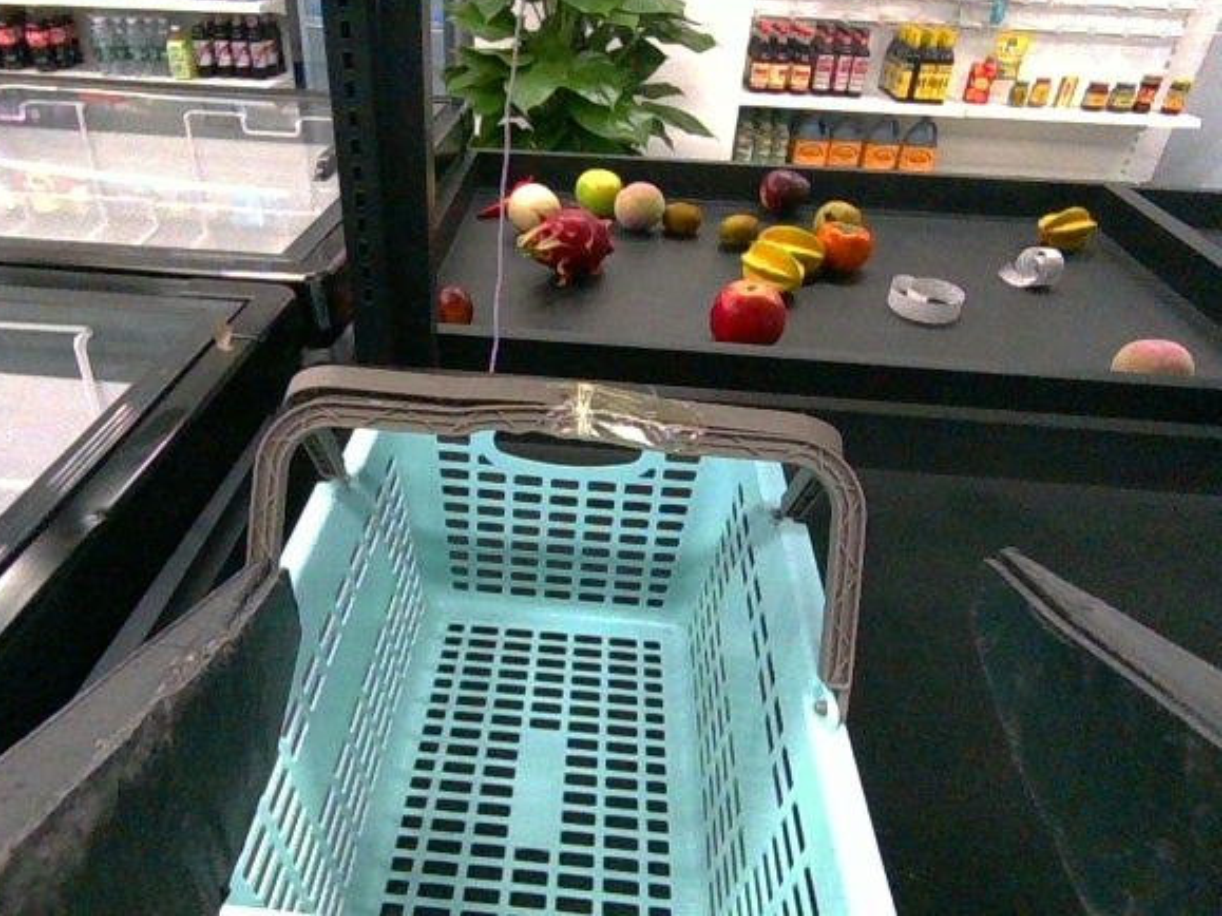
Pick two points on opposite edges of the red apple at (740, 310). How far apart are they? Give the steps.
True size ≈ 9.4 cm
Opposite edges: (712, 308), (786, 314)
Size in the image = √((786 - 712)² + (314 - 308)²) = 74 px
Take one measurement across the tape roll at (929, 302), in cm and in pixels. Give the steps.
True size ≈ 10.4 cm
Opposite edges: (889, 295), (962, 306)
Size in the image = √((962 - 889)² + (306 - 295)²) = 74 px
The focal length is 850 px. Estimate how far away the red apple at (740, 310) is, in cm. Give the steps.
Depth = focal length × true size / size in the image = 850 × 9.4 / 74 = 108.0 cm
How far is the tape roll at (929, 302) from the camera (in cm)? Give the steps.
Depth = focal length × true size / size in the image = 850 × 10.4 / 74 = 119.5 cm
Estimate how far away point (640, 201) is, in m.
1.420
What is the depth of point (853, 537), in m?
0.391
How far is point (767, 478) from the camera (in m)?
0.560
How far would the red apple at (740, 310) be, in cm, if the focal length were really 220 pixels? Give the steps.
Depth = focal length × true size / size in the image = 220 × 9.4 / 74 = 27.9 cm
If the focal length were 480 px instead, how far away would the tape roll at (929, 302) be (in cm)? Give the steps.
Depth = focal length × true size / size in the image = 480 × 10.4 / 74 = 67.5 cm
